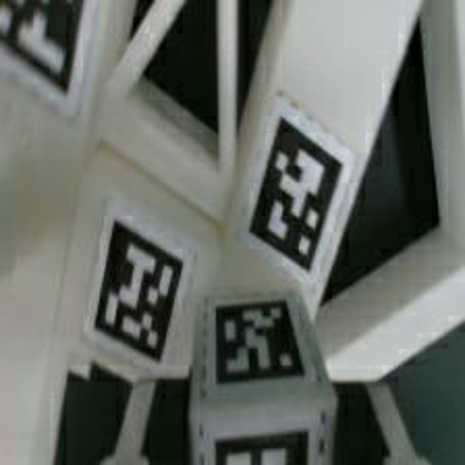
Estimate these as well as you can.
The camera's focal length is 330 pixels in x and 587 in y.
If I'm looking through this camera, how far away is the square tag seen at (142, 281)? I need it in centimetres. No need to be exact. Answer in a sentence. In camera coordinates, the square tag seen at (142, 281) has a depth of 9 centimetres.
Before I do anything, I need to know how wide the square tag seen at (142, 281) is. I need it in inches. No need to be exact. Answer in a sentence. From the image, the width of the square tag seen at (142, 281) is estimated at 1 inch.
